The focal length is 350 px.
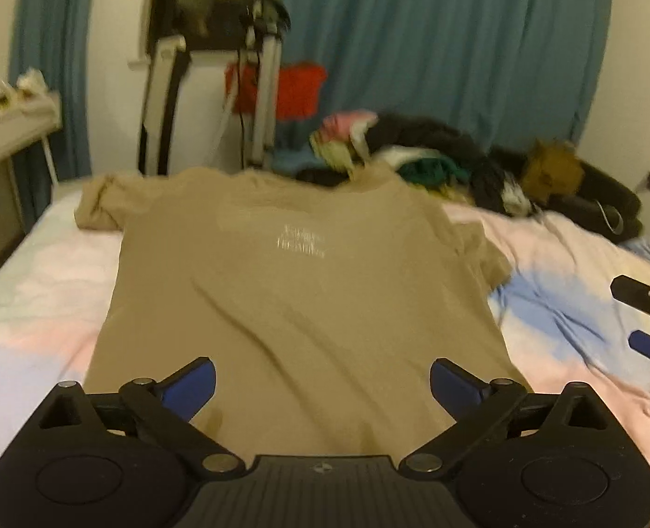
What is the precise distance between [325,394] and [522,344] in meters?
0.31

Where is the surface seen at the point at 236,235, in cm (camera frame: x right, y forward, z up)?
(-11.8, 45.3, 3.8)

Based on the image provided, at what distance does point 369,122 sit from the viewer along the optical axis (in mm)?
1211

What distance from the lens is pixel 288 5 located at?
1.12 m

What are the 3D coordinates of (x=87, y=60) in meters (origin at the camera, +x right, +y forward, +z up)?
(-1.149, 1.177, 1.007)

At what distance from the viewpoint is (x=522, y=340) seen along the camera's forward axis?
431 millimetres

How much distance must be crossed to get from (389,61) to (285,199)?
3.967 feet

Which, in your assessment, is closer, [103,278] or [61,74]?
[103,278]

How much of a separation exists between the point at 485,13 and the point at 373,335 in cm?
165.9

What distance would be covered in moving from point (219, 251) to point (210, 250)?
0.01 metres

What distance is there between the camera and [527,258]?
60.1 centimetres

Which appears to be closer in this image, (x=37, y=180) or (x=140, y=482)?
(x=140, y=482)

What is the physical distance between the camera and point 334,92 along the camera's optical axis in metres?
1.41

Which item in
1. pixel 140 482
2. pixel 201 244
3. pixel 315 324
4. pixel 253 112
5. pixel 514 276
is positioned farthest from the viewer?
pixel 253 112

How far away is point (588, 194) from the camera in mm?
1346

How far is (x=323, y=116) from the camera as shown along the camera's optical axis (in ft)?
4.80

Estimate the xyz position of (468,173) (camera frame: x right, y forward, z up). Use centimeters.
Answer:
(56.3, 126.0, 35.9)

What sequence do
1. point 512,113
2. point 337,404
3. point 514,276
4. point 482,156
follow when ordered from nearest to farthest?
point 337,404, point 514,276, point 482,156, point 512,113

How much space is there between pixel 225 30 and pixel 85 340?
159.6 cm

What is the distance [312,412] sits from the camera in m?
0.28

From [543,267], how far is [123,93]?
179.0 cm

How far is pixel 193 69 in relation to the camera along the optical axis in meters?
1.33

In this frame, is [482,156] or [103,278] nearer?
[103,278]
